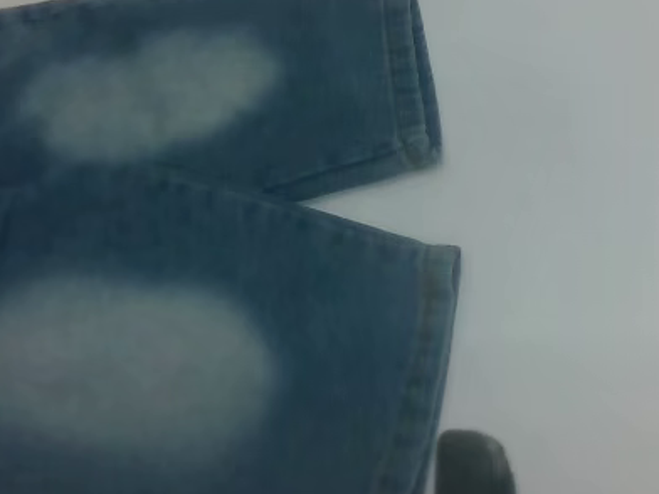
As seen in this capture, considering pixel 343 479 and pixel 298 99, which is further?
pixel 298 99

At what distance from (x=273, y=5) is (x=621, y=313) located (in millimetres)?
320

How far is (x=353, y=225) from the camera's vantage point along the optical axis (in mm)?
546

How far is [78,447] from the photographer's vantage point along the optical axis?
18.89 inches

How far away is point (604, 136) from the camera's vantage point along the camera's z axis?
1.848 feet

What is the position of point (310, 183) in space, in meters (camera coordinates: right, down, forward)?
(-0.011, -0.035, 0.572)

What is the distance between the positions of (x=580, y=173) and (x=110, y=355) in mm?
264

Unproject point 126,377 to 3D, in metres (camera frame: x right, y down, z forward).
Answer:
(-0.099, 0.064, 0.503)

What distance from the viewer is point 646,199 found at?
532 mm

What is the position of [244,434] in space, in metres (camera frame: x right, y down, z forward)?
(-0.039, 0.087, 0.478)

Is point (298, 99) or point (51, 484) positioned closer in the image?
point (51, 484)

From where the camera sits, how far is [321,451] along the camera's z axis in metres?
0.467

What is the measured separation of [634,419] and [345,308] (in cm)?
14.7

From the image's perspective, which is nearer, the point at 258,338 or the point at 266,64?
the point at 258,338

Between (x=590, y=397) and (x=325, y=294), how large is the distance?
0.139 meters

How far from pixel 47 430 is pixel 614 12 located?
408mm

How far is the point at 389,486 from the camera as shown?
451 mm

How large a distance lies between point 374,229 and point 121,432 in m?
0.166

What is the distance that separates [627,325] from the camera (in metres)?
0.487

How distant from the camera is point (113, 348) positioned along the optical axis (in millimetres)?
515

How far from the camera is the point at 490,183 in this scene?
1.817 feet
